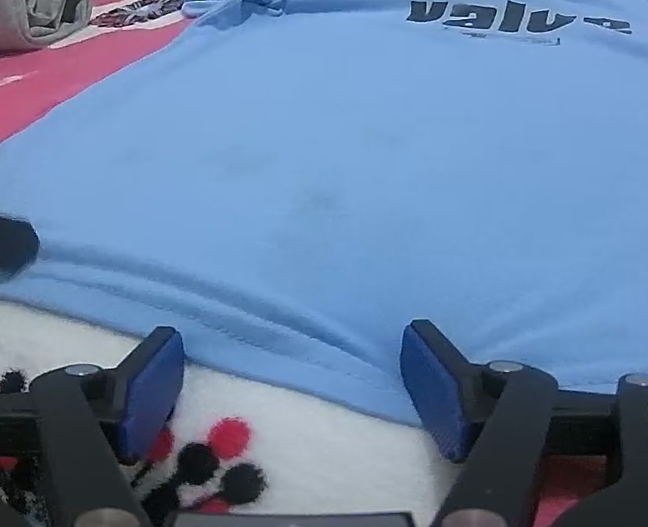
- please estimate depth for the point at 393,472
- about 0.127 m
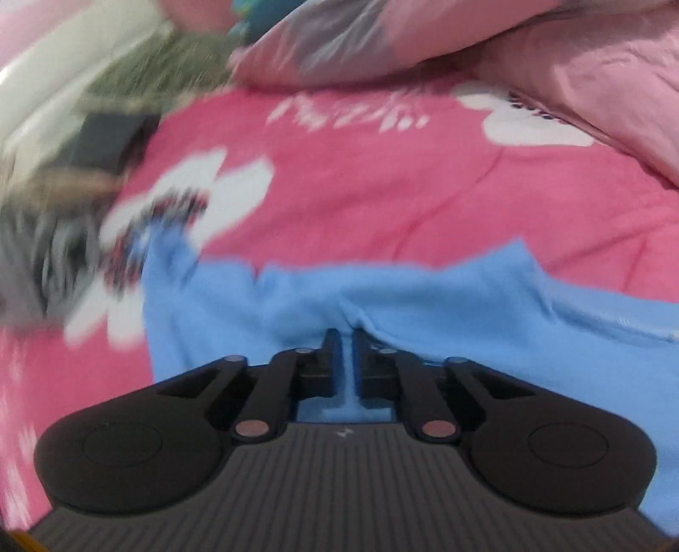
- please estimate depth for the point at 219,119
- about 0.398 m
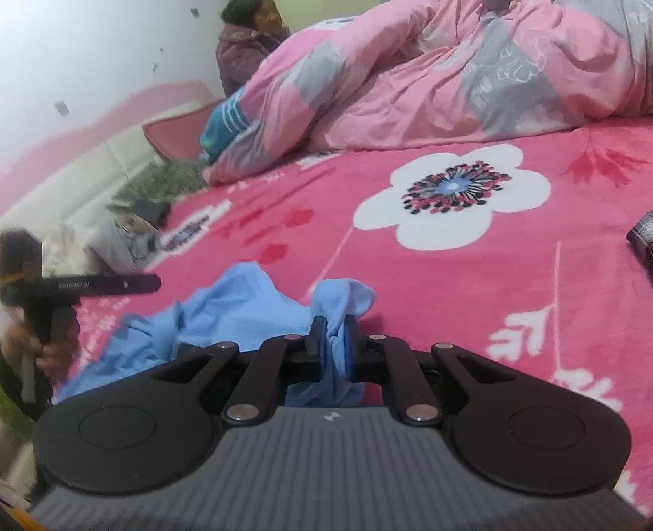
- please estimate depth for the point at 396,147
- about 0.529 m
